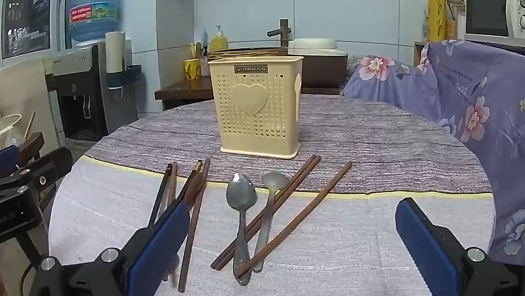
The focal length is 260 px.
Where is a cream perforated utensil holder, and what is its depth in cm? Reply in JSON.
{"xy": [257, 92], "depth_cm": 37.7}
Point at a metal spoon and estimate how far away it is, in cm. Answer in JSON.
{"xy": [241, 194], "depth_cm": 28.8}
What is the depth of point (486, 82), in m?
0.66
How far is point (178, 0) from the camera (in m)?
1.12
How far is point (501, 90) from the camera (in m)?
0.57
